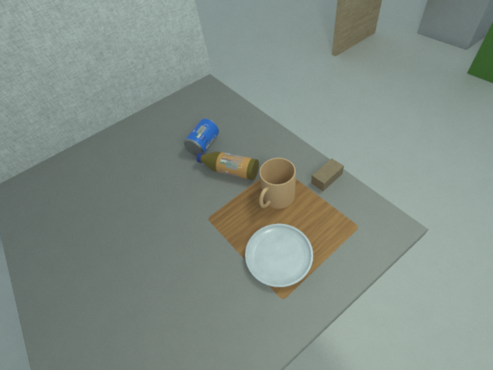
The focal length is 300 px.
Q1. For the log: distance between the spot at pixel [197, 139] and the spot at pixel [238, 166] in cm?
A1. 17.5

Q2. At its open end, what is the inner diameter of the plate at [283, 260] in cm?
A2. 15.4

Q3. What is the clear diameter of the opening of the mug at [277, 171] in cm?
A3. 8.7

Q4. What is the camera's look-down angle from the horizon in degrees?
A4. 52

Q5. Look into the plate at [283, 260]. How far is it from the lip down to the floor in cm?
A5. 1.4

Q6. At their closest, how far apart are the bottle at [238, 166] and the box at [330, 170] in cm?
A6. 16.3

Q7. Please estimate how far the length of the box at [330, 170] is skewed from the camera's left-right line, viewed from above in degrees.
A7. 42

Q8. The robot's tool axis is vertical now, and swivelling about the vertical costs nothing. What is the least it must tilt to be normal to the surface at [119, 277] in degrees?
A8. 0

